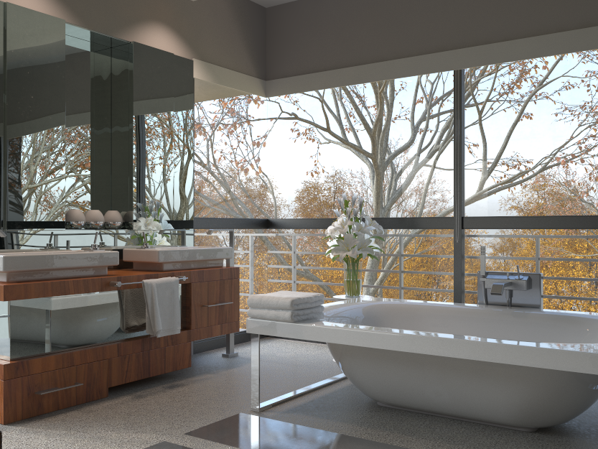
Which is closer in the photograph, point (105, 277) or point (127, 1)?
point (105, 277)

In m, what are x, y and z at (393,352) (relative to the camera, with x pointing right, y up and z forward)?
(0.48, -0.65, 3.23)

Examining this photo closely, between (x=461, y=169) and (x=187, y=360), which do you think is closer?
(x=187, y=360)

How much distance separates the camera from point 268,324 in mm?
3404

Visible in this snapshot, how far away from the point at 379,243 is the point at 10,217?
14.9m

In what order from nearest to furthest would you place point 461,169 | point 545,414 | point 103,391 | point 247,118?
1. point 545,414
2. point 103,391
3. point 461,169
4. point 247,118

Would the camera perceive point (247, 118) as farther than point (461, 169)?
Yes

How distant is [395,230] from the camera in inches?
1709

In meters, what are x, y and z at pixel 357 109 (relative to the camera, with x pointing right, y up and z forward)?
(1.55, 3.02, 16.78)

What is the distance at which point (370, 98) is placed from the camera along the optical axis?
7.66 meters

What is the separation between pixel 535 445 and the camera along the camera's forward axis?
2.92m

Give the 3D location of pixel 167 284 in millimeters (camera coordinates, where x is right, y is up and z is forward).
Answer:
(-830, -377, 4019)

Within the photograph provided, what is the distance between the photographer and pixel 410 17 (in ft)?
16.4

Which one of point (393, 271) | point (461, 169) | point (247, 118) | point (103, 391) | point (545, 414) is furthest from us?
point (247, 118)

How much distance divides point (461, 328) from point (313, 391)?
39.2 inches

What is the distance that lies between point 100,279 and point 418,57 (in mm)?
2906

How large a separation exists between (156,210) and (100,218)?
0.48m

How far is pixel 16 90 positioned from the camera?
3761 mm

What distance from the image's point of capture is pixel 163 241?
4.74 meters

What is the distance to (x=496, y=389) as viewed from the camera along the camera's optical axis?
298 centimetres

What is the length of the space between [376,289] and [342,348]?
47.1ft

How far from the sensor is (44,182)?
3.91m

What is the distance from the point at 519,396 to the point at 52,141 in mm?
3043
